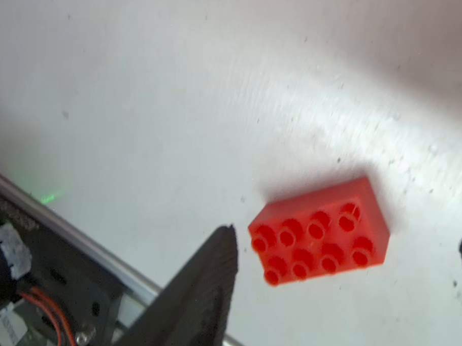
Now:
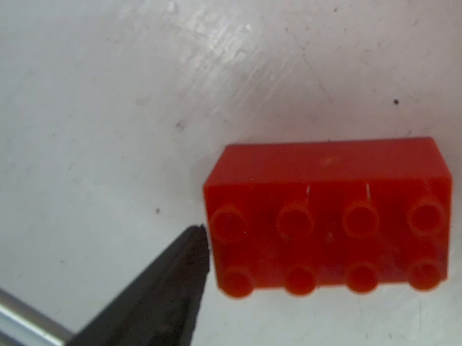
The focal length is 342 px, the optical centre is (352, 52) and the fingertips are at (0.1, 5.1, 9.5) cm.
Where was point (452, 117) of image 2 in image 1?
[374, 160]
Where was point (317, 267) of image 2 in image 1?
[305, 262]
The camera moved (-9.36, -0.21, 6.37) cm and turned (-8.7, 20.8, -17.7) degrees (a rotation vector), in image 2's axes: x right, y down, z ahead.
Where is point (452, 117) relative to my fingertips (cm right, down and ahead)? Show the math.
Same point in image 1: (374, 160)
Lens distortion: small
Without the rotation = (374, 160) rotated by (8.7, -20.8, 17.7) degrees = (222, 92)
Shift in x = 222 - 452 = -230 px
Pixels from centre = 222 - 352 = -130 px
Depth = (focal length · move right - pixels from centre · move ahead) / shift = (342 · (-9.36) - (-130) · 6.37) / (-230) = (-3201.12 - (-828.1)) / (-230) = -2373.02 / (-230) = 10.3 cm
Right of the camera = (x - centre x) · depth / focal length = (452 - 352) · 10.3 / 342 = 3.0 cm
Down from the camera = (y - centre y) · depth / focal length = (117 - 52) · 10.3 / 342 = 2.0 cm
Offset = (right, down, depth) - fingertips = (3.0, 2.0, 10.3) - (0.1, 5.1, 9.5) = (2.9, -3.1, 0.8) cm
Is that point where the fingertips would close? no
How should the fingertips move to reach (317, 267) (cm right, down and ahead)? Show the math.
Same point in image 1: (305, 262)
Lens distortion: small
Without the rotation = (305, 262) rotated by (8.7, -20.8, 17.7) degrees = (114, 178)
Shift in x = 114 - 317 = -203 px
Pixels from centre = 114 - 352 = -238 px
Depth = (focal length · move right - pixels from centre · move ahead) / shift = (342 · (-9.36) - (-238) · 6.37) / (-203) = (-3201.12 - (-1516.06)) / (-203) = -1685.06 / (-203) = 8.3 cm
Right of the camera ≈ -0.8 cm
Down from the camera ≈ 4.9 cm
Offset = (right, down, depth) - fingertips = (-0.8, 4.9, 8.3) - (0.1, 5.1, 9.5) = (-0.9, -0.2, -1.2) cm
Is that point where the fingertips would close? yes
